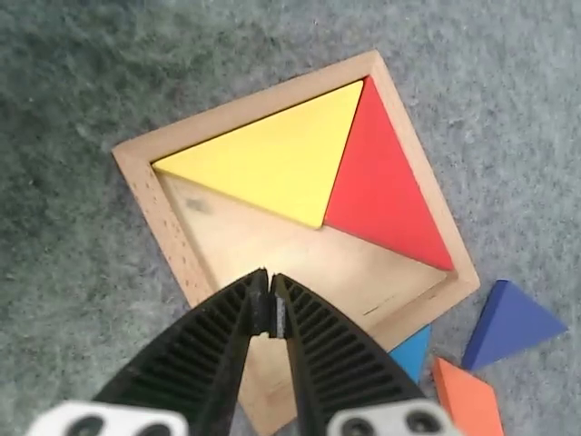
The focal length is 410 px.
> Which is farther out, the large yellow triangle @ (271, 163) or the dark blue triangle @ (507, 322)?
the dark blue triangle
